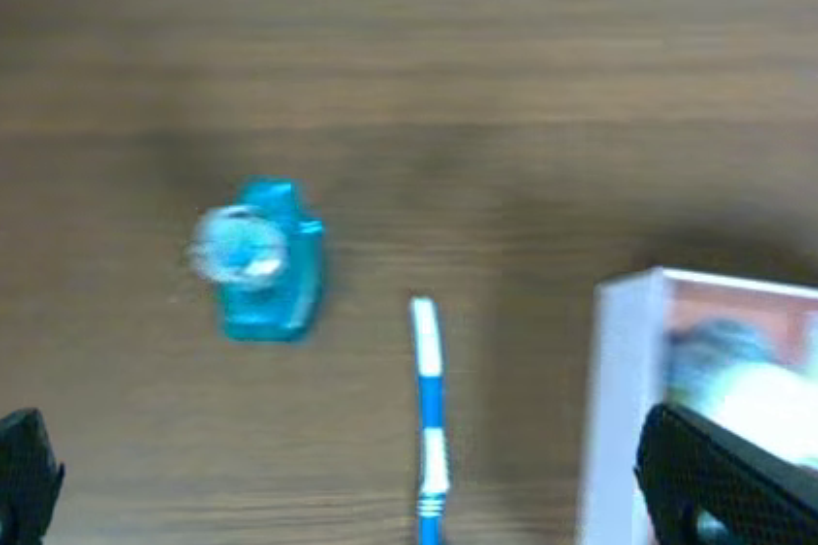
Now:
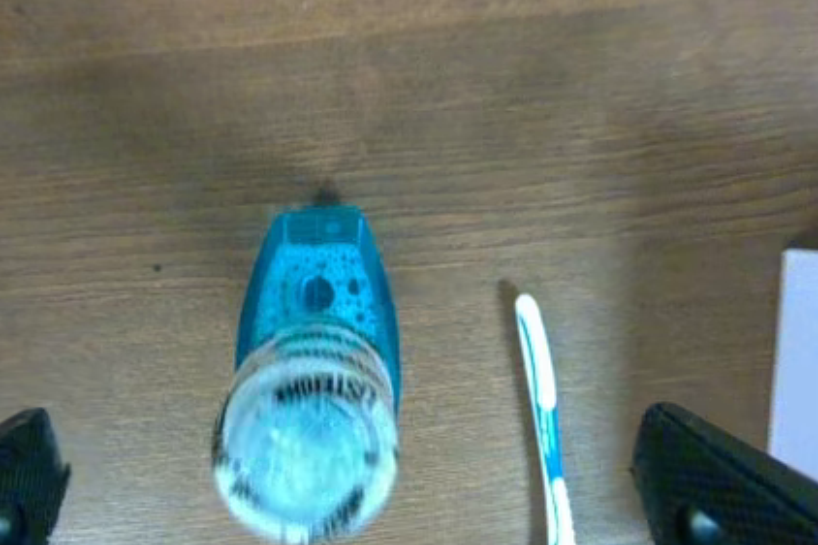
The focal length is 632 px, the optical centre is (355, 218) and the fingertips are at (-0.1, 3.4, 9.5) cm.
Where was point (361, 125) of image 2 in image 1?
[326, 182]
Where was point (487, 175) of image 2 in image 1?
[405, 220]
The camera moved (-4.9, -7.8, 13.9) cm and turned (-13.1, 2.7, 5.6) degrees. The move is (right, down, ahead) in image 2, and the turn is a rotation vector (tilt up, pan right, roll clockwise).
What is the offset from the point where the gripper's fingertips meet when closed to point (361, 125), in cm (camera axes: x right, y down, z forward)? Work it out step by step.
Match in image 1: (326, 182)
Lens distortion: small
With the camera's turn undone = (326, 182) rotated by (13.1, -2.7, -5.6) degrees = (283, 37)
Disparity in y = 37 - 125 = -88 px
Pixels from centre = 37 - 218 = -181 px
Depth = (focal length * move down - pixels from centre * move ahead) / disparity = (632 * (-7.8) - (-181) * 13.9) / (-88) = (-4929.6 - (-2515.9)) / (-88) = -2413.7 / (-88) = 27.4 cm
Right of the camera = (x - centre x) * depth / focal length = (361 - 355) * 27.4 / 632 = 0.3 cm
Down from the camera = (y - centre y) * depth / focal length = (125 - 218) * 27.4 / 632 = -4.0 cm
Offset = (right, down, depth) - fingertips = (0.3, -4.0, 27.4) - (-0.1, 3.4, 9.5) = (0.4, -7.4, 17.9) cm
Would closing now pinch that exact spot? no
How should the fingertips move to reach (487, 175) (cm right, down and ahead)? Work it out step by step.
Match in image 1: (405, 220)
Lens distortion: small
With the camera's turn undone = (405, 220) rotated by (13.1, -2.7, -5.6) degrees = (369, 70)
Disparity in x = 369 - 487 = -118 px
Pixels from centre = 369 - 355 = 14 px
Depth = (focal length * move right - pixels from centre * move ahead) / disparity = (632 * (-4.9) - 14 * 13.9) / (-118) = (-3096.8 - 194.6) / (-118) = -3291.4 / (-118) = 27.9 cm
Right of the camera = (x - centre x) * depth / focal length = (487 - 355) * 27.9 / 632 = 5.8 cm
Down from the camera = (y - centre y) * depth / focal length = (175 - 218) * 27.9 / 632 = -1.9 cm
Offset = (right, down, depth) - fingertips = (5.8, -1.9, 27.9) - (-0.1, 3.4, 9.5) = (5.9, -5.3, 18.4) cm
Would closing now pinch that exact spot? no
